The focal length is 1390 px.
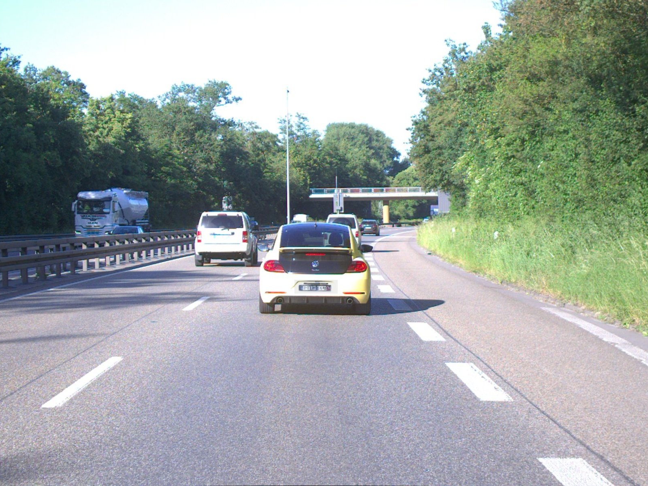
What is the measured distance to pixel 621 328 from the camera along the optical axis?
19602 mm

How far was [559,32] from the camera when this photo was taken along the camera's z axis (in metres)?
40.5

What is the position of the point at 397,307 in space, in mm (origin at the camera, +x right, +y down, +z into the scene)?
(1256, 1098, 23755)

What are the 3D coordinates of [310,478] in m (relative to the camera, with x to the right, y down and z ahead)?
(-0.08, 1.38, 8.20)

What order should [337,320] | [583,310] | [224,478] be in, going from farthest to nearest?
[583,310] → [337,320] → [224,478]

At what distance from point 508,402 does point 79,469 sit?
4602 mm

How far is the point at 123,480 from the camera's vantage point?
8.02m

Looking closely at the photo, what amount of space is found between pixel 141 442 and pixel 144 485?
1400mm

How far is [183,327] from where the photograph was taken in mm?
18855

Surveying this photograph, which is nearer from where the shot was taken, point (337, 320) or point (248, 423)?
point (248, 423)

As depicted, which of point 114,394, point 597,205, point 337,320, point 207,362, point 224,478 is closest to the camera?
point 224,478

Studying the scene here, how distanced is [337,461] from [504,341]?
28.9ft

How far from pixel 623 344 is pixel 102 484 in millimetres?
10635

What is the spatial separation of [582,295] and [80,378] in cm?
1400

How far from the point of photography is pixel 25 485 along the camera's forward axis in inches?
310

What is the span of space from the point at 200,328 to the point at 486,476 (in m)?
10.8

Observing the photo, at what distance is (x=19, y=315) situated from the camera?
20.7 m

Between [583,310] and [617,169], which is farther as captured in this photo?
[617,169]

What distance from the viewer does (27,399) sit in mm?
11380

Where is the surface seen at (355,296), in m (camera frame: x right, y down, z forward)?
(0.47, 0.78, 20.48)

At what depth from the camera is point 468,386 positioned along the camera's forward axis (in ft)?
42.0

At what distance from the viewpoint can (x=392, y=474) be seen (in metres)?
8.34

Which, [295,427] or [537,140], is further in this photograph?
[537,140]
